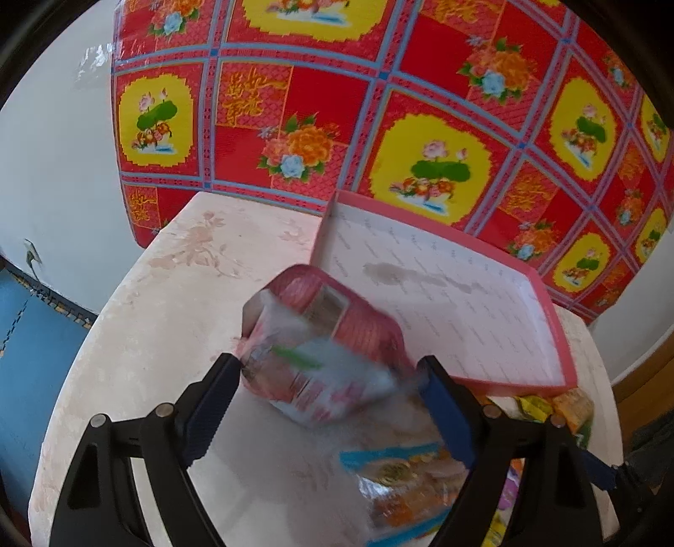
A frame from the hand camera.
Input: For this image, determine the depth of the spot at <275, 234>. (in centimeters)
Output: Looks like 22.3 cm.
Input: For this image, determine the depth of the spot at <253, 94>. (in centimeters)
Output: Looks like 17.0 cm.
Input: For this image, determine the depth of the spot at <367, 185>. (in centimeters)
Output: Looks like 23.3 cm.
